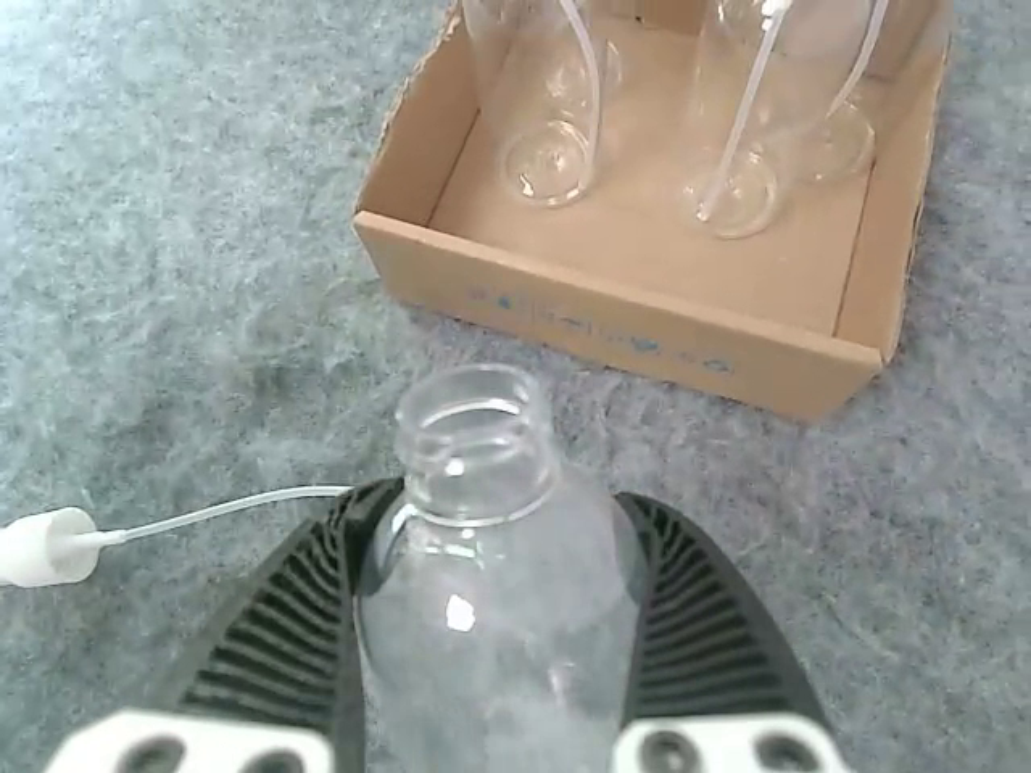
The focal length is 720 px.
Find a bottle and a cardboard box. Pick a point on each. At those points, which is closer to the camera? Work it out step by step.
Bottle: pixel (532, 121), depth ≈ 28.7 cm
Cardboard box: pixel (567, 274), depth ≈ 21.1 cm
Compare the depths: 21.1 < 28.7
Answer: cardboard box
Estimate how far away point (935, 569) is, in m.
0.23
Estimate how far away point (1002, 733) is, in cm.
20.7
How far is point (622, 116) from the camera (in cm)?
29.4
